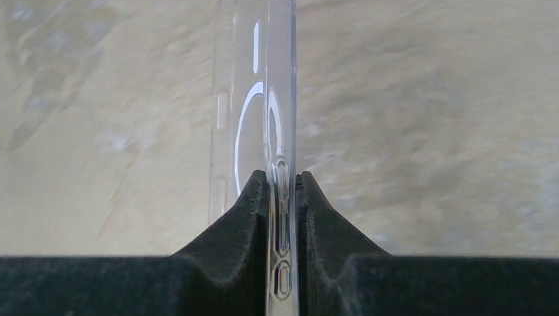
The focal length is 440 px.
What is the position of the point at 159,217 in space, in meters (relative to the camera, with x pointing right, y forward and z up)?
(-0.065, 0.238, -0.032)

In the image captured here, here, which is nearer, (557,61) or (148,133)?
(557,61)

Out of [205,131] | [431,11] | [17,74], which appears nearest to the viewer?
[431,11]

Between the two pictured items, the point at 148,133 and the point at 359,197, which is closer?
the point at 359,197

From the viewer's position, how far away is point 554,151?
17.1 cm

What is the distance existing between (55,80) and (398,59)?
0.22 metres

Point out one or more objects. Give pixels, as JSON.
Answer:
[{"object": "empty clear phone case", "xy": [256, 69]}]

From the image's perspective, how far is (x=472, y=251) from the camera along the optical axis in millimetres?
179

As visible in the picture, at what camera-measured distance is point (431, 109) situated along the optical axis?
0.627ft

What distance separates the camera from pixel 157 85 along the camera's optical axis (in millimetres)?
248

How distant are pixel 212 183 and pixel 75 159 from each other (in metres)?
0.10

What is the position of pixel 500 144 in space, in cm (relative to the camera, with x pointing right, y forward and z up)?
(9.3, 17.9, 0.6)

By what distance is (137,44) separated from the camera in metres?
0.26

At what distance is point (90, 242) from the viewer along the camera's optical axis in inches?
9.98

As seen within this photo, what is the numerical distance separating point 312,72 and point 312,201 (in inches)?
4.52

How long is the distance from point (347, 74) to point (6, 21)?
0.829 ft

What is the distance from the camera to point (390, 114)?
0.648 ft

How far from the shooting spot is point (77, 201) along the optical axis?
26.1 cm
